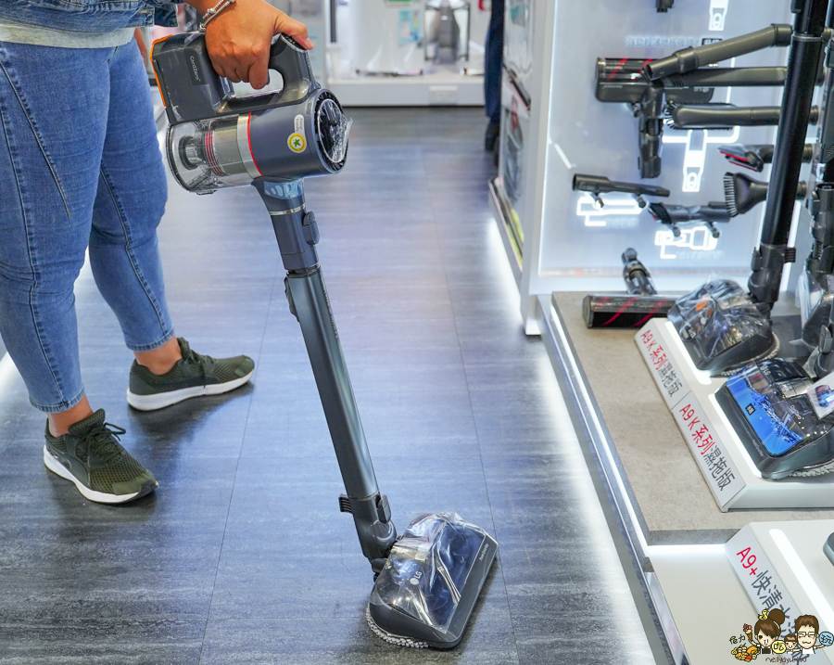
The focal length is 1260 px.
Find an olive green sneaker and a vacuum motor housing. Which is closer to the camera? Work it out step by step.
Olive green sneaker: pixel (187, 379), depth ~ 252.1 cm
Vacuum motor housing: pixel (246, 121), depth ~ 173.0 cm
Comparison: 173.0 < 252.1
Answer: vacuum motor housing
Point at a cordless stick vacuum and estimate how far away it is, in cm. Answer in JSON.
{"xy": [276, 168], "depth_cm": 174.0}
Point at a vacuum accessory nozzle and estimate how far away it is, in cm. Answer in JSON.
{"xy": [431, 581], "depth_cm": 197.4}
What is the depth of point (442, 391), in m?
2.576
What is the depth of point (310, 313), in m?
1.839
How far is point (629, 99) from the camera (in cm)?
257.3
